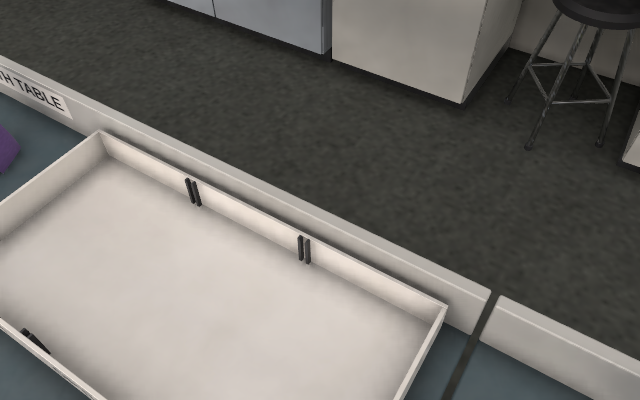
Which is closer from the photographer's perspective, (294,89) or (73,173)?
(73,173)

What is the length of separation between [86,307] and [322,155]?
1356 mm

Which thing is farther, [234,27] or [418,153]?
[234,27]

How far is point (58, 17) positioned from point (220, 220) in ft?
7.92

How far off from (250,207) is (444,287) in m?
0.29

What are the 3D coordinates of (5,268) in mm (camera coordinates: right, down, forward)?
(-454, 99, 745)

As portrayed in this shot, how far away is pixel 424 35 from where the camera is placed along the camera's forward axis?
191.8 cm

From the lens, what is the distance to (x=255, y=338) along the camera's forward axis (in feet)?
2.20

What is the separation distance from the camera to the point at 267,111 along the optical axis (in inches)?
84.80

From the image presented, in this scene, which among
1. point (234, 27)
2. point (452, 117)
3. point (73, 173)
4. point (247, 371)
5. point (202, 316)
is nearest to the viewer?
point (247, 371)

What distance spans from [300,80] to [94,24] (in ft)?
3.80

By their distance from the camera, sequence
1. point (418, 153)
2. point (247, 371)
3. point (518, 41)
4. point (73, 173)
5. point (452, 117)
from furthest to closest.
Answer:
point (518, 41) > point (452, 117) > point (418, 153) > point (73, 173) > point (247, 371)

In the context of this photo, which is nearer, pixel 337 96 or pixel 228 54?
pixel 337 96

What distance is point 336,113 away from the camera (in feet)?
7.02

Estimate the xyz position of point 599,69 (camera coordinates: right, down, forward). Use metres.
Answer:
(1.232, -0.575, 2.277)

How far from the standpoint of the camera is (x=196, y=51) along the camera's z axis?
96.30 inches

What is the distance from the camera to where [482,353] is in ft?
2.17

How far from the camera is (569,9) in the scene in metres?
1.63

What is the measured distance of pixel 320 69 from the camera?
2.34 m

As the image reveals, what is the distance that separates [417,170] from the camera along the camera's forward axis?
1.92 meters

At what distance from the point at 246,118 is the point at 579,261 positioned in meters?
1.34

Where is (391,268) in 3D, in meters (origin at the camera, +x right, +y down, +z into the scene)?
(0.093, 0.089, 0.671)

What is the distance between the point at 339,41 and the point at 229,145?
64.0 cm
